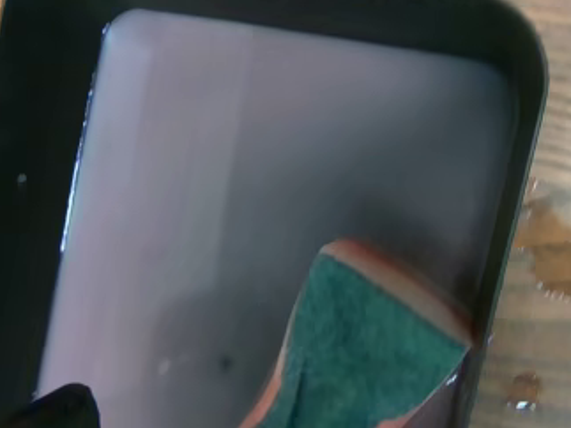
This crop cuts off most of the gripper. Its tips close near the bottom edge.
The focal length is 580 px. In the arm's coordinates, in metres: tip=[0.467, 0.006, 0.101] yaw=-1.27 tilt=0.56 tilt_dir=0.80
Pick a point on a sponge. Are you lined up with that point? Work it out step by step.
Sponge: pixel (375, 342)
Where the gripper would land: (437, 339)
Error right in the picture ≈ -0.018 m
Error up in the picture ≈ -0.002 m
Picture right, in the arm's axes = (cos(yaw), sin(yaw)) = (cos(-1.27), sin(-1.27)) = (0.296, -0.955)
Picture up, in the arm's axes = (-sin(yaw), cos(yaw)) = (0.955, 0.296)
Move = error right · picture right + error up · picture up = -0.018 · (0.296, -0.955) + (-0.002) · (0.955, 0.296) = (-0.007, 0.017) m
New position = tip + move = (0.467, 0.006) + (-0.007, 0.017) = (0.460, 0.023) m
Length of the move = √((-0.007)² + 0.017²) = 0.018 m
Lined up (within 0.02 m)? 0.018 < 0.02, so yes
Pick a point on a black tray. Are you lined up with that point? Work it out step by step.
Black tray: pixel (340, 124)
Where the gripper would land: (437, 339)
Error right in the picture ≈ -0.040 m
Error up in the picture ≈ 0.069 m
Picture right, in the arm's axes = (cos(yaw), sin(yaw)) = (cos(-1.27), sin(-1.27)) = (0.296, -0.955)
Picture up, in the arm's axes = (-sin(yaw), cos(yaw)) = (0.955, 0.296)
Move = error right · picture right + error up · picture up = -0.040 · (0.296, -0.955) + 0.069 · (0.955, 0.296) = (0.054, 0.059) m
New position = tip + move = (0.467, 0.006) + (0.054, 0.059) = (0.521, 0.065) m
Length of the move = √(0.054² + 0.059²) = 0.080 m
Lined up (within 0.02 m)? 0.080 ≥ 0.02, so no
